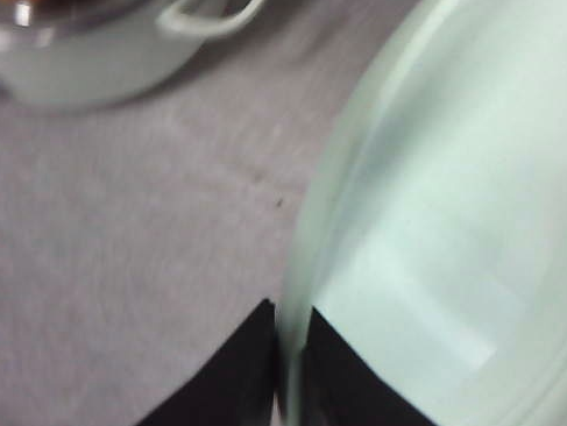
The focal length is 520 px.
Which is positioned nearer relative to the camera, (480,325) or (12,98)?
(480,325)

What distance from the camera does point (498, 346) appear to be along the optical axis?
0.177m

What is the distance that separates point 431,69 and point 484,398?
0.373 feet

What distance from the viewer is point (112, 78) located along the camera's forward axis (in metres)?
0.306

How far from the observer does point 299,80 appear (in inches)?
15.66

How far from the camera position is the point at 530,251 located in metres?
0.173

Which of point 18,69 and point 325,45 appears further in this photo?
point 325,45

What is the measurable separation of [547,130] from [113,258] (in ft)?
0.951

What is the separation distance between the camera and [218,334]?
0.372 metres

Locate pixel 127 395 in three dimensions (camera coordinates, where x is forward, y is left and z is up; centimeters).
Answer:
(36.4, 10.6, -12.3)

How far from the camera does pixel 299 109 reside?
39.6 centimetres

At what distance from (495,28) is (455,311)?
8.3 centimetres

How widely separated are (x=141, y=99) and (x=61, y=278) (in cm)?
13.6

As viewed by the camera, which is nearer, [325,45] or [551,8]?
[551,8]

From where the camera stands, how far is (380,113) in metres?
0.095

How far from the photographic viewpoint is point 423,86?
0.125m

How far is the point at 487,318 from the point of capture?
0.171 m

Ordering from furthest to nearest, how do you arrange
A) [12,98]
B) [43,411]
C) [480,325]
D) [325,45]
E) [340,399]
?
[325,45] → [43,411] → [12,98] → [480,325] → [340,399]

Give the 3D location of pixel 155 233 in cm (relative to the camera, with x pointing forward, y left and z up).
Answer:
(36.9, 9.0, -1.4)

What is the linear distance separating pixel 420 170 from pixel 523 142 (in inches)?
1.55

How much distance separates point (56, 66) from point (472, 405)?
0.246 meters

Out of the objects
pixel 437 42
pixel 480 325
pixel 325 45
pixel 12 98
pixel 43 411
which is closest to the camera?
pixel 437 42

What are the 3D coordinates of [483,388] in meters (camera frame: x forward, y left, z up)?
(0.177, -0.066, -0.058)
